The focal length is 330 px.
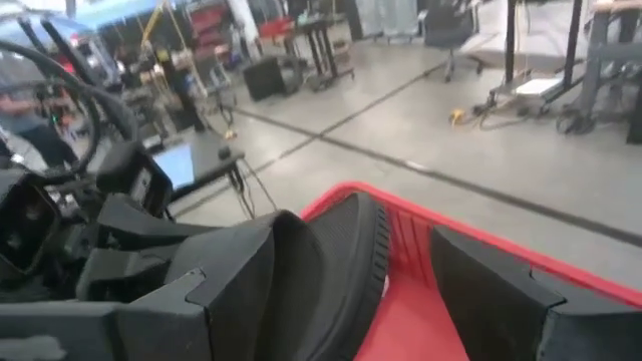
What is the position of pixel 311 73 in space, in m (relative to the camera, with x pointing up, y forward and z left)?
(1.581, 4.752, 0.145)

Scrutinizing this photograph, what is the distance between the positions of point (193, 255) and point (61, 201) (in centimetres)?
9.6

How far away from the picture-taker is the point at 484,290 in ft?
0.252

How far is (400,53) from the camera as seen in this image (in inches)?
199.32

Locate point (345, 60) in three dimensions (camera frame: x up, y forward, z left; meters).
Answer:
(1.824, 4.888, -0.363)

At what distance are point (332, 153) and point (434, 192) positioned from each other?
1112 millimetres

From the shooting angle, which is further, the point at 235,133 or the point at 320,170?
the point at 235,133

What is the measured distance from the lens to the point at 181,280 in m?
0.068

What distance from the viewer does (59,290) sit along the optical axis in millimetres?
190

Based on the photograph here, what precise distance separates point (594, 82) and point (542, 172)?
0.864m

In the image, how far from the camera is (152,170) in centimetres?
26.4

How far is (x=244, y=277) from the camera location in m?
0.076

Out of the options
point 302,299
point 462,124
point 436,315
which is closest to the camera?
point 302,299

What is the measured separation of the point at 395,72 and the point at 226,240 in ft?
15.241

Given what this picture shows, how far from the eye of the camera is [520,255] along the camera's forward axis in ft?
1.371

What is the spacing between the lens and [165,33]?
4.030 metres

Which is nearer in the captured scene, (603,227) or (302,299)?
(302,299)
